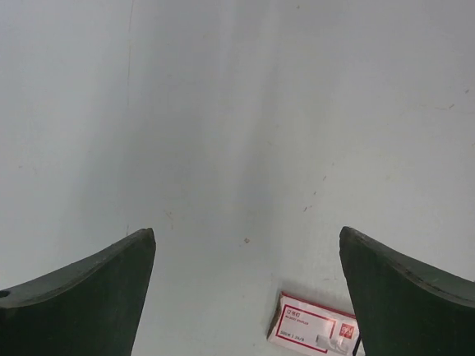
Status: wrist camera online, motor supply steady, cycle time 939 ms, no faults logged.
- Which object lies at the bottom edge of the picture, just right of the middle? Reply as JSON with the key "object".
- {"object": "small white box-like block with red edges and red printing"}
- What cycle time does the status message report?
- 939 ms
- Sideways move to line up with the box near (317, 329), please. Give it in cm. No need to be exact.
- right 6 centimetres
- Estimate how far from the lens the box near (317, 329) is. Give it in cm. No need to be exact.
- around 26 centimetres
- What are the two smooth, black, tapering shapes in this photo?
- They are the two fingers of the gripper.
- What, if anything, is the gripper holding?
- The gripper is open and isn't holding anything.
